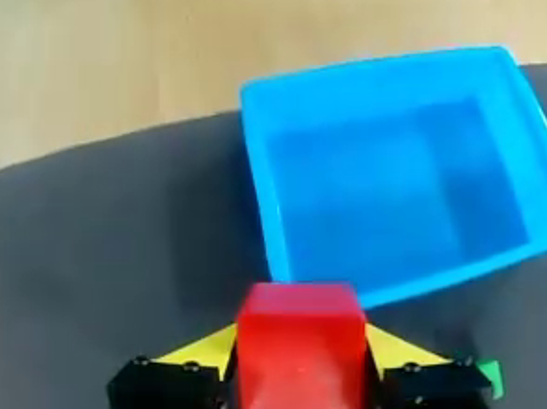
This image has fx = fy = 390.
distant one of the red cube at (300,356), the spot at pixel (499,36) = The spot at pixel (499,36).
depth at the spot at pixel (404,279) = 0.287 m.
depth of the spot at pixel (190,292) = 0.303 m.
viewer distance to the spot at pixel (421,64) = 0.268 m.
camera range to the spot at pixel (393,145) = 0.320 m.
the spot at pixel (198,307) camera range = 0.298 m.
